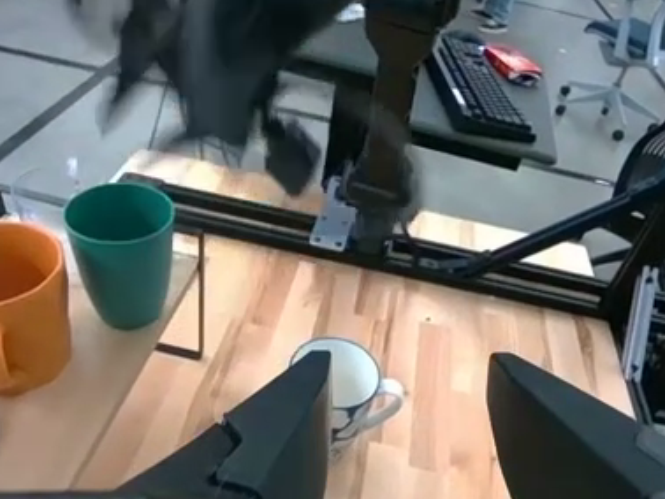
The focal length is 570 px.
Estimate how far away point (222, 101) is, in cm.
32.0
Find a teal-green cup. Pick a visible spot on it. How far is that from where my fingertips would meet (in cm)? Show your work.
Where the fingertips would meet: pixel (413, 376), depth: about 11.0 cm
Teal-green cup: pixel (118, 216), depth: about 46.7 cm
Forward = object depth - fingertip depth = 46.7 - 11.0 = 35.7 cm
Right of the fingertips: about -20.8 cm
Down from the fingertips: about -6.8 cm
Straight-line distance = sqrt(forward^2 + right^2 + down^2) = sqrt(35.7^2 + (-20.8)^2 + (-6.8)^2) = 41.9 cm
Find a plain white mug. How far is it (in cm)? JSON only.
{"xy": [358, 378], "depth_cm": 53.2}
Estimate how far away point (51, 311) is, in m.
0.39
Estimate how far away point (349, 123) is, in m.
1.08
